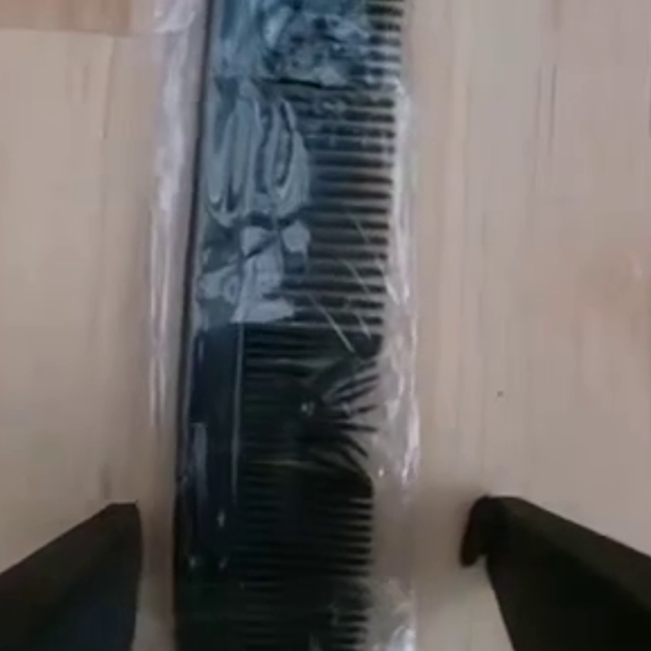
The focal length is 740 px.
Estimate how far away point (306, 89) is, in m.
0.094
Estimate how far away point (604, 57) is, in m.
0.102
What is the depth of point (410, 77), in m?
0.096
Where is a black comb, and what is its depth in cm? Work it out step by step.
Position in the image: (301, 75)
Opposite edges: (184, 376), (378, 385)
Size in pixels = sqrt((378 - 184)^2 + (385 - 376)^2) = 194 px
Real size: about 2.5 cm
Depth = focal length * real size / size in pixels = 740 * 2.5 / 194 = 9.5 cm
